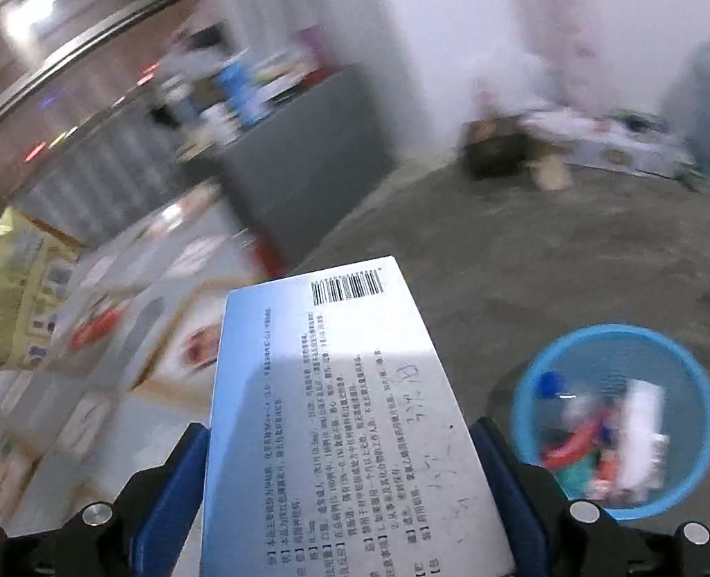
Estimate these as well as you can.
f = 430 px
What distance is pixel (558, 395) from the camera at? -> Approximately 18.4in
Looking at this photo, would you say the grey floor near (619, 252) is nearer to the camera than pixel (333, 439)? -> No
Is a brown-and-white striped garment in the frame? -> No
